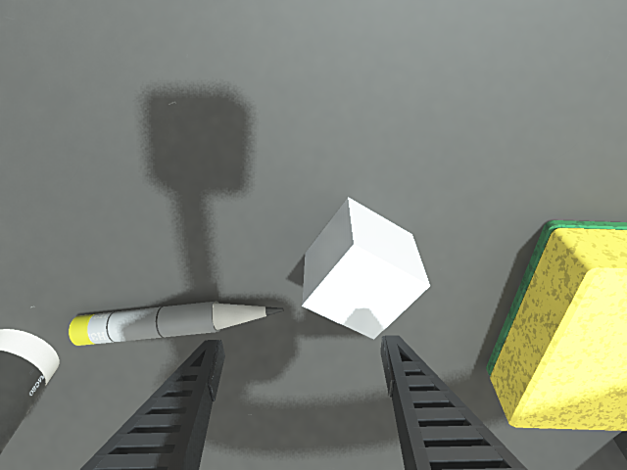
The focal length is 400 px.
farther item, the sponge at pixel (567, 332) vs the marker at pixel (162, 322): marker
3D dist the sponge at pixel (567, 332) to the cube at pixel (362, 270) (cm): 9.8
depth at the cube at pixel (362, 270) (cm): 16.0
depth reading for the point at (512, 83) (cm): 15.6
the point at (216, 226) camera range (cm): 19.5
